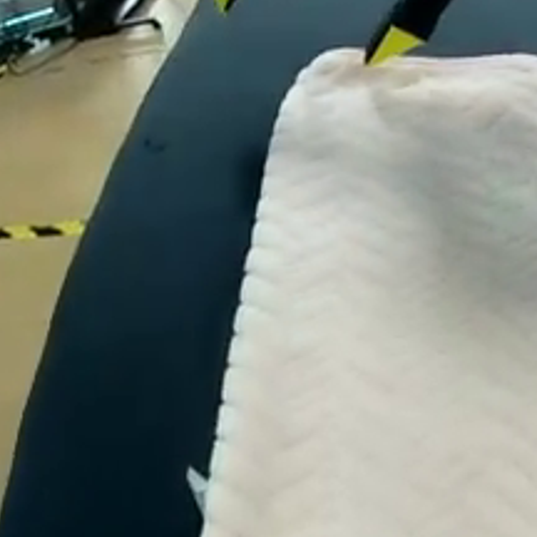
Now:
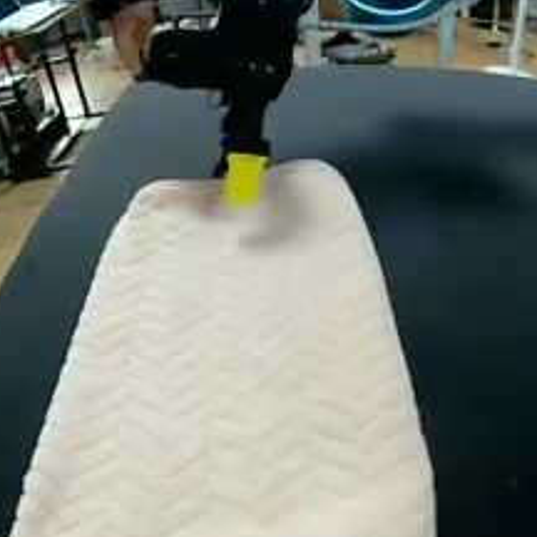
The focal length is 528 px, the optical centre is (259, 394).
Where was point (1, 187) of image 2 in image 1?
[63, 45]
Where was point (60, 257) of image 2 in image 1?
[194, 133]
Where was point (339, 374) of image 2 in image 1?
out of view
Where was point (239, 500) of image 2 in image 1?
out of view
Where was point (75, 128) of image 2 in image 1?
out of view
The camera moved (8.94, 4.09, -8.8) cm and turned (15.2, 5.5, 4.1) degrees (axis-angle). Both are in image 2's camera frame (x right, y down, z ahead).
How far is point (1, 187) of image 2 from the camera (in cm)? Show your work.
Same point in image 1: (63, 45)
Lens distortion: too large to triangulate
Estimated depth ≈ 202.6 cm
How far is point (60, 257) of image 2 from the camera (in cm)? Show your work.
Same point in image 1: (194, 133)
Lens distortion: too large to triangulate
Estimated depth ≈ 41.9 cm
